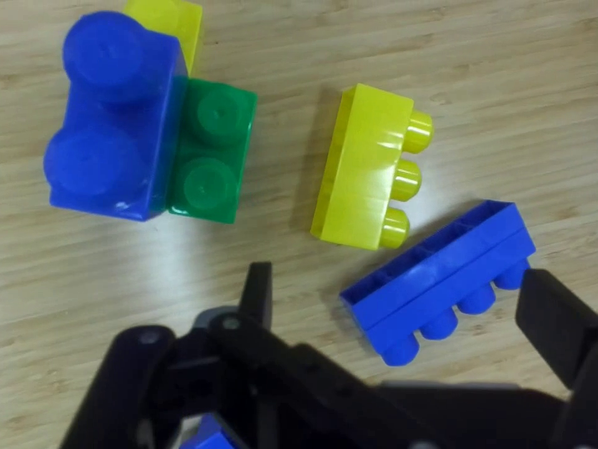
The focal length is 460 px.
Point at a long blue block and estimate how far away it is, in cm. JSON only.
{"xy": [443, 286], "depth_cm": 28.1}
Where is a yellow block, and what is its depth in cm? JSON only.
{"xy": [364, 165], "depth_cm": 26.5}
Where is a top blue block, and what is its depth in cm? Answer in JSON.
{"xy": [111, 119], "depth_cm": 15.4}
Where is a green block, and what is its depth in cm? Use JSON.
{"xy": [215, 149], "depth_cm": 20.5}
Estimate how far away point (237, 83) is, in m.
0.278
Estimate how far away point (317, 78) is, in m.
0.287
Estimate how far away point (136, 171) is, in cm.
15.1
